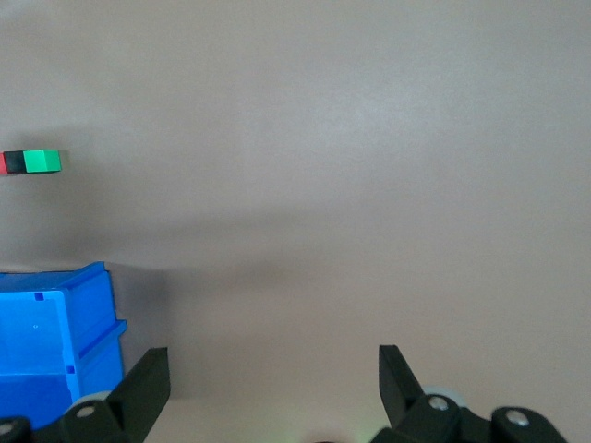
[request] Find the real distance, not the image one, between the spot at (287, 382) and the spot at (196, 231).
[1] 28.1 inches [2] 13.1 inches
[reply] 2
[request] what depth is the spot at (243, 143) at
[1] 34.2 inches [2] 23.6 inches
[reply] 2
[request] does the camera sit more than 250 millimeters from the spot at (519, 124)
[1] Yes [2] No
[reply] 1
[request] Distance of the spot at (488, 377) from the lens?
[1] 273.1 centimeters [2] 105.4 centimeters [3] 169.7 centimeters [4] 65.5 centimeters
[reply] 4
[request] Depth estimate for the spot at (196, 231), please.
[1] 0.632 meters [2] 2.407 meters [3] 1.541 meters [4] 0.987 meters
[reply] 1
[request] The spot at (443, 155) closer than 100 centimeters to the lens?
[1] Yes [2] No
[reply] 1
